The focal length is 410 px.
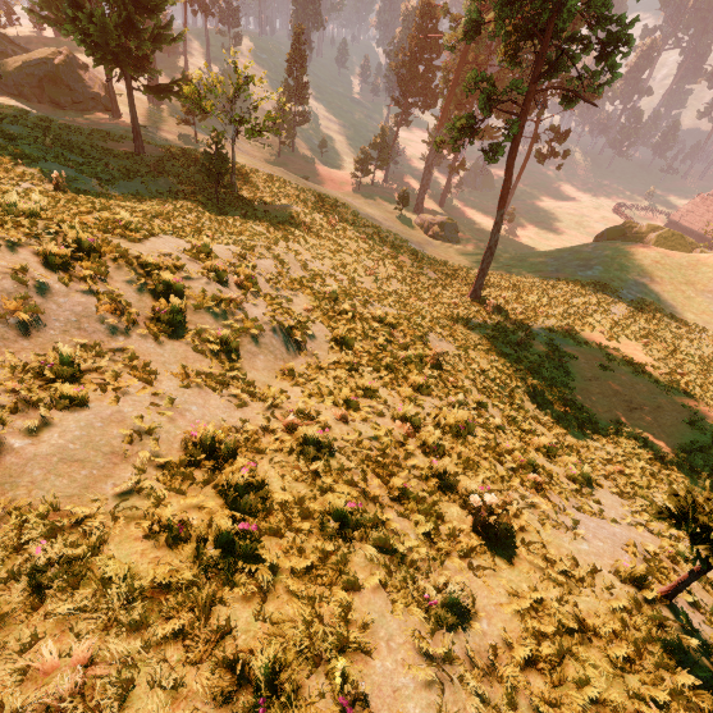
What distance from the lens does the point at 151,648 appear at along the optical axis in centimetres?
327

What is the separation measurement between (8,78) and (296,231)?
121ft

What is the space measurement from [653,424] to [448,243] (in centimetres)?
3524

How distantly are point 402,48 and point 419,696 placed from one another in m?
75.0

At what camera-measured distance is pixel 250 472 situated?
17.6 ft

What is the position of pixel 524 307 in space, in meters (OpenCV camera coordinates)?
(10.58, -3.01, 26.62)

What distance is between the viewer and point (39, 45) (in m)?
55.2

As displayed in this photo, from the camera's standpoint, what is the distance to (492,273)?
3709 centimetres

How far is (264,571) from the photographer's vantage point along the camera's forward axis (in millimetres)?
4181

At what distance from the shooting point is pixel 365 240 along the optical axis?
28.5 meters

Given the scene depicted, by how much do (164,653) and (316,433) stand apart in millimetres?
3509

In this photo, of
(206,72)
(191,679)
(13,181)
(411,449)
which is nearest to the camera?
(191,679)

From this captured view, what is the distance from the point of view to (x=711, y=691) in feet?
14.3

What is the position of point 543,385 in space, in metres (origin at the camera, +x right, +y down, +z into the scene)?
(7.68, 1.26, 17.19)

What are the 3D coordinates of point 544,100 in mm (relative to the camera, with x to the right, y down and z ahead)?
(20574, -27992, 47425)

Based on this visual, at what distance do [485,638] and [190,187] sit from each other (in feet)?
94.7

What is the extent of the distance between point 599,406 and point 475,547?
47.5 ft

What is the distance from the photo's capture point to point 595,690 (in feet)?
13.5

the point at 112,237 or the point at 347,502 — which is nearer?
the point at 347,502

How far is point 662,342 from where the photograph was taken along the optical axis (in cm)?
2482

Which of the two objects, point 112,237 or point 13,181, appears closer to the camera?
point 112,237

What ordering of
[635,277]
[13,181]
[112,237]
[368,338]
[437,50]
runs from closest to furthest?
[112,237] → [368,338] → [13,181] → [635,277] → [437,50]
